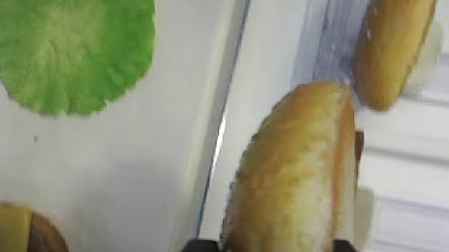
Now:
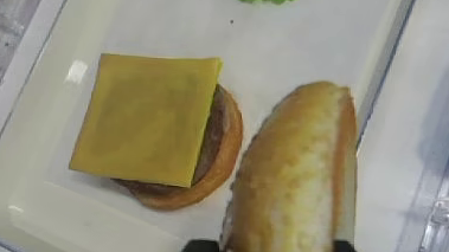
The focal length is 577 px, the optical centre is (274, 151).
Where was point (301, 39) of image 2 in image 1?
[114, 154]
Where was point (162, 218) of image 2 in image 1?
out of view
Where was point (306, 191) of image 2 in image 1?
moved
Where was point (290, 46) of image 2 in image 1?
[104, 162]
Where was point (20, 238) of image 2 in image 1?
out of view
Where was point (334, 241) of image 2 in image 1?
on the gripper
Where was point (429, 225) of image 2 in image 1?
out of view
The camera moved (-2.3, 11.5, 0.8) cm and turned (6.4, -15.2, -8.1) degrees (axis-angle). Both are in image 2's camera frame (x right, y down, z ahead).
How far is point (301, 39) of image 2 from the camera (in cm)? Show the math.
Match in image 1: (114, 154)
Lens distortion: small
Corrected for the turn = (114, 154) rotated by (-6.4, 15.2, 8.1) degrees = (267, 206)
Disparity in y = 206 - 39 = 167 px
Pixels from centre = 206 - 151 = 55 px
Depth = (focal length × move down - pixels from centre × move ahead) / disparity = (577 × 11.5 - 55 × 0.8) / 167 = (6635.5 - 44) / 167 = 6591.5 / 167 = 39.5 cm
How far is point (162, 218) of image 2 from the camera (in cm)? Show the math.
Match in image 1: out of view, so can't triangulate
Depth by eye ≈ 39.0 cm
